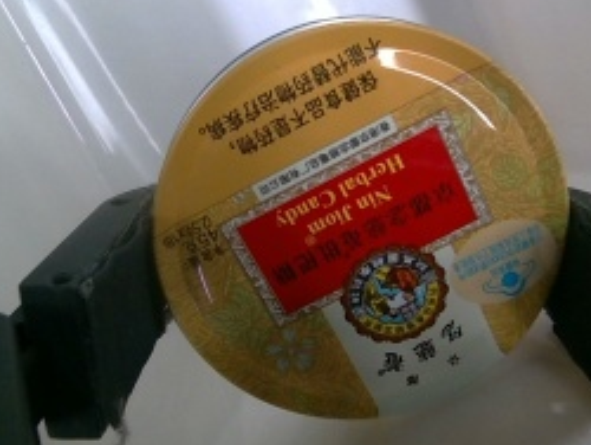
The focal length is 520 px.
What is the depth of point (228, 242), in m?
0.074
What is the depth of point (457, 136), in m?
0.073
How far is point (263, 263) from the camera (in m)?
0.075
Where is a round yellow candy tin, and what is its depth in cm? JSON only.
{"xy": [362, 202], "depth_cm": 7.4}
